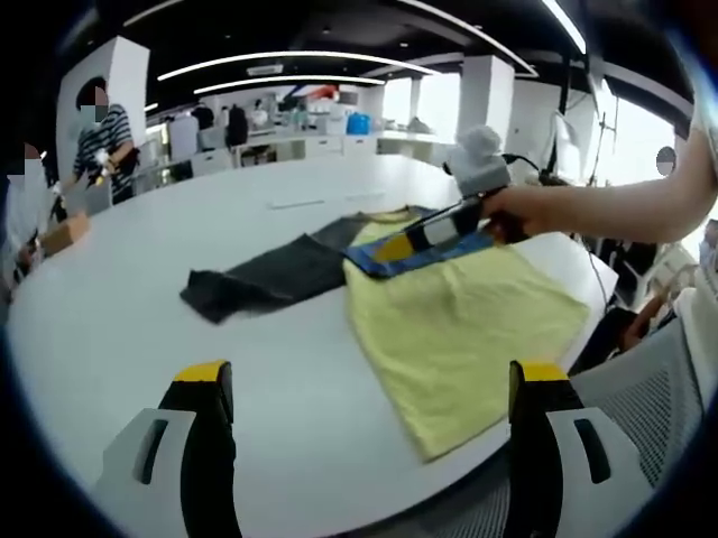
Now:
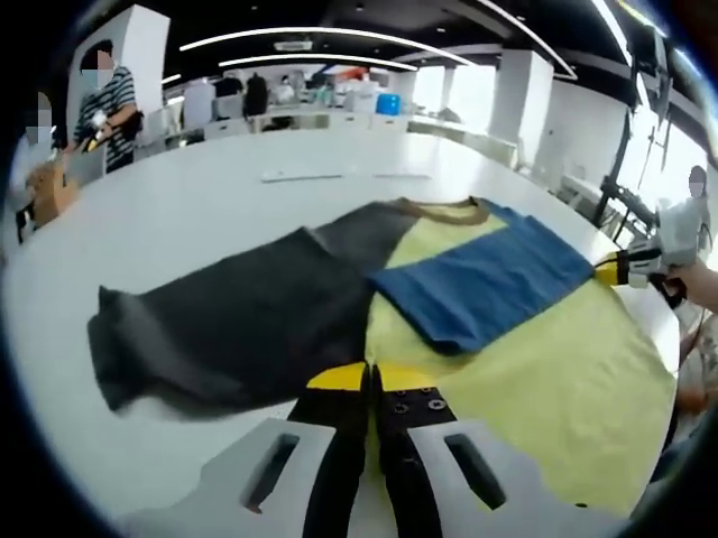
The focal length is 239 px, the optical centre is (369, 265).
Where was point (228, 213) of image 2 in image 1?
[256, 229]
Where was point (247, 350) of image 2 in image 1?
[289, 282]
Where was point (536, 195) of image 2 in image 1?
hidden
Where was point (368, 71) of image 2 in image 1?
[338, 88]
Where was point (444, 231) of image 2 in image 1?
[383, 227]
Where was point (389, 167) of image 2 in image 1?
[358, 190]
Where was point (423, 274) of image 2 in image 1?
[367, 248]
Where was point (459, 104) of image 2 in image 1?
[427, 114]
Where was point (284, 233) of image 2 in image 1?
[295, 237]
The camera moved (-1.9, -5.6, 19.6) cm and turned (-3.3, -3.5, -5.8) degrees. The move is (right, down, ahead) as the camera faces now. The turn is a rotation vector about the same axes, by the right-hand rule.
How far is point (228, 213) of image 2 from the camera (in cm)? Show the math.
Same point in image 1: (256, 229)
Lens distortion: too large to triangulate
Depth ~ 24.9 cm
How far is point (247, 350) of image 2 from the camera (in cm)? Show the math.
Same point in image 1: (289, 282)
Lens distortion: too large to triangulate
Depth ~ 12.0 cm
